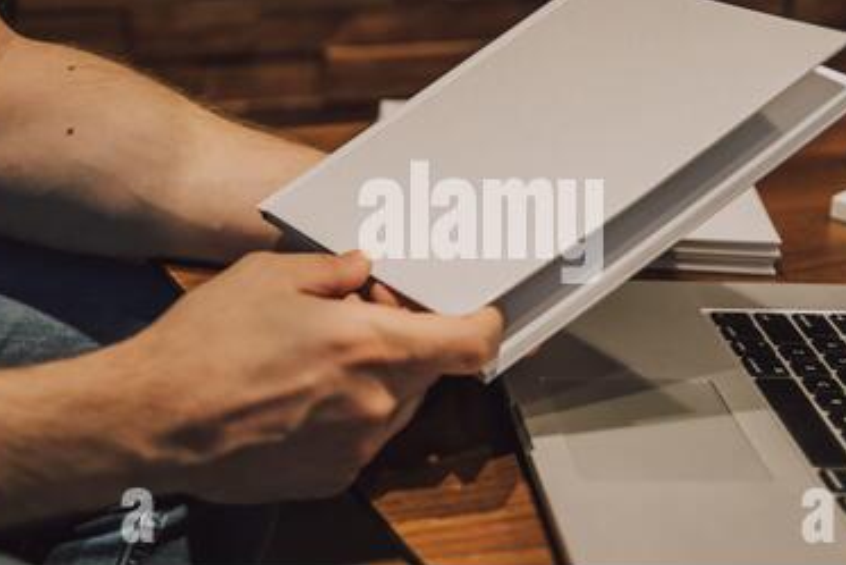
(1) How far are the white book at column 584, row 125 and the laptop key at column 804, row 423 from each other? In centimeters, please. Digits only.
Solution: 16
